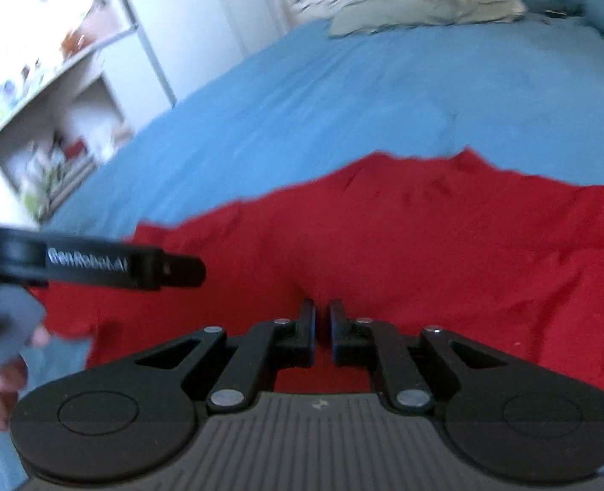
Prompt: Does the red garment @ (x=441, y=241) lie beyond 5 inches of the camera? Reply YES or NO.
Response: YES

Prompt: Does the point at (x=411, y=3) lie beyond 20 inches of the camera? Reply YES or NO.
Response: YES

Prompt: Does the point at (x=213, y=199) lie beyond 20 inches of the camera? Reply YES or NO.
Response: NO

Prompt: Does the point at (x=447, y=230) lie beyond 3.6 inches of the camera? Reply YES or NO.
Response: YES

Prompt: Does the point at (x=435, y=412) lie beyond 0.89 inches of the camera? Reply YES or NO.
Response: YES

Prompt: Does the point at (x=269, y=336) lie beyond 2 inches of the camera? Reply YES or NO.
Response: YES

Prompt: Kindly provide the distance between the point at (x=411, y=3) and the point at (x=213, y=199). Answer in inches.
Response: 37.6

